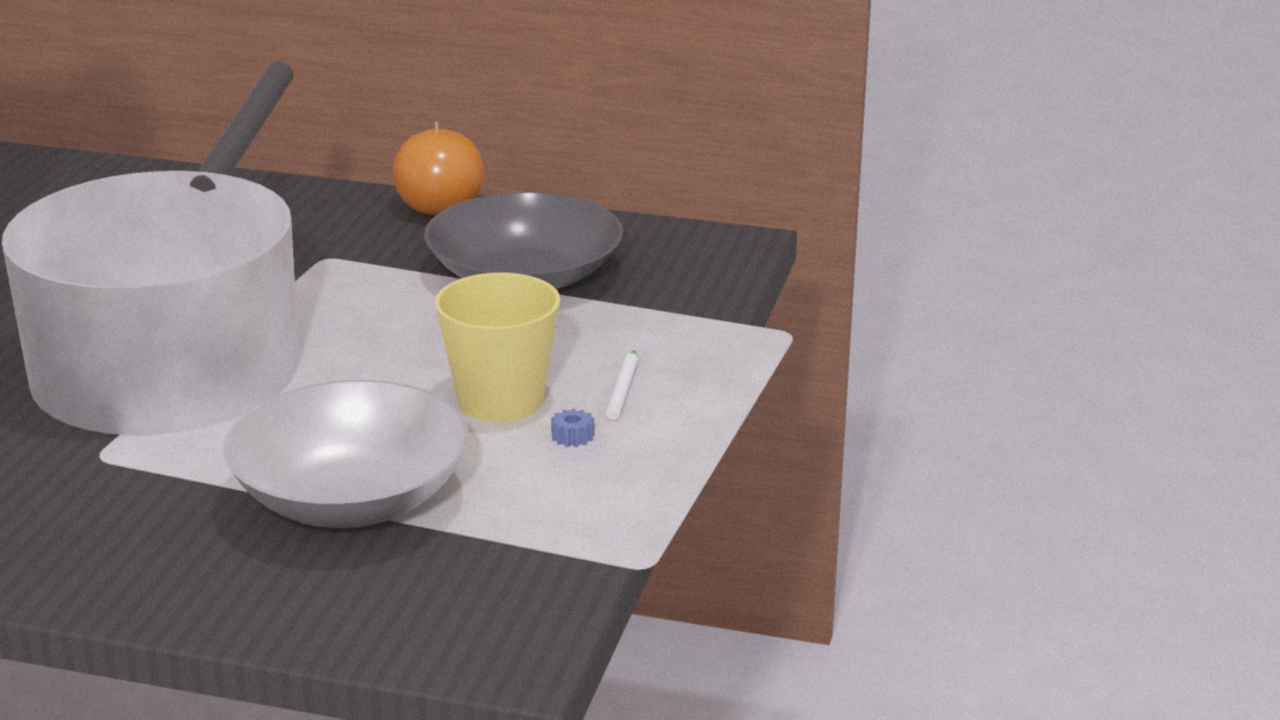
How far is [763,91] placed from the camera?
194.6 cm

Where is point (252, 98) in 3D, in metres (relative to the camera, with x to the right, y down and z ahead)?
(-0.307, -0.207, 1.597)

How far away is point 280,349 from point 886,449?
130.2cm

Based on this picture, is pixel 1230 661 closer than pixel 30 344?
No

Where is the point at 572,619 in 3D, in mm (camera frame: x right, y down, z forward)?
(-41, 156, 1209)

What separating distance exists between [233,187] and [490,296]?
223 millimetres

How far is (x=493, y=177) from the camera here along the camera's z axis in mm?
2066

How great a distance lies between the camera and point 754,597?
2.223m

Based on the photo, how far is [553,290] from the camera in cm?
141.8

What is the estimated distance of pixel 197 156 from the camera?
2147 millimetres

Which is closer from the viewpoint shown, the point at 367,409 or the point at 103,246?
the point at 367,409

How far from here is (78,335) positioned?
4.479ft

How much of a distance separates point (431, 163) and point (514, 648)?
0.609 meters

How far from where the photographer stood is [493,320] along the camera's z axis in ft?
4.759

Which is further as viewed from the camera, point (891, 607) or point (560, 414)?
point (891, 607)

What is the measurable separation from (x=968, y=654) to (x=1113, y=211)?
49.74 inches

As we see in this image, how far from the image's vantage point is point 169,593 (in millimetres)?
1231
